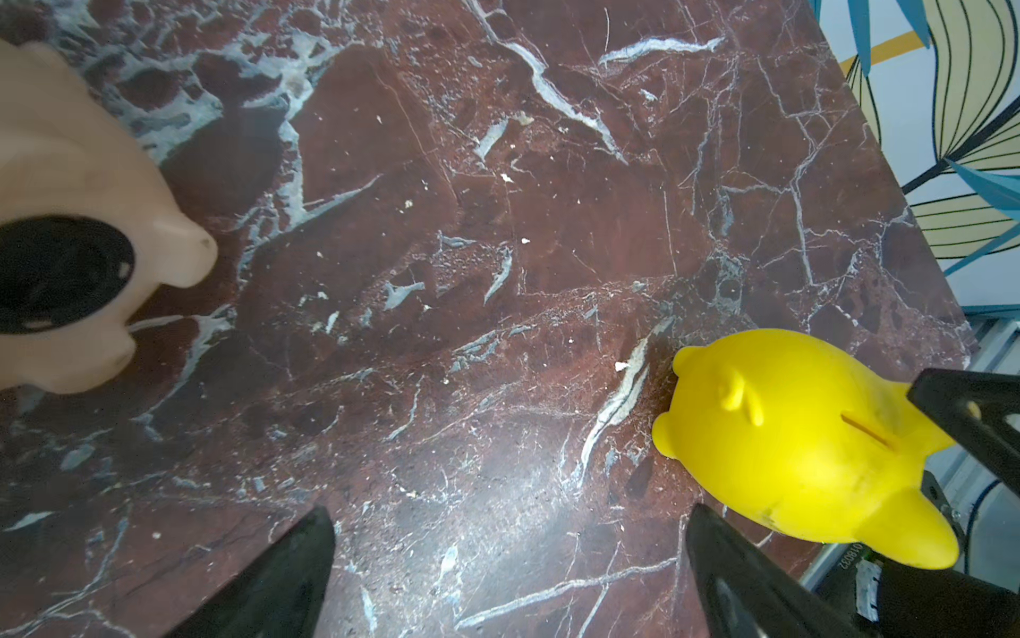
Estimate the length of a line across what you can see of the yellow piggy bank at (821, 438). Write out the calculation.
Actual size ≈ 8.7 cm
Opposite edges: (791, 535), (848, 354)
Size in pixels = √((848 − 791)² + (535 − 354)²) = 190 px
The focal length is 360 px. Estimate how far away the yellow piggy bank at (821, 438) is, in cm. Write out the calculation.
Depth = focal length × actual size ÷ size in pixels = 360 × 8.7 ÷ 190 = 16.5 cm
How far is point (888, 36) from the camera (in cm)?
35.0
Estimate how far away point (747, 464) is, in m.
0.17
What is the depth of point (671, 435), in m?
0.21
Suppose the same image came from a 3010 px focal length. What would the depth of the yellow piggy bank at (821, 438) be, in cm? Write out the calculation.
Depth = focal length × actual size ÷ size in pixels = 3010 × 8.7 ÷ 190 = 137.8 cm
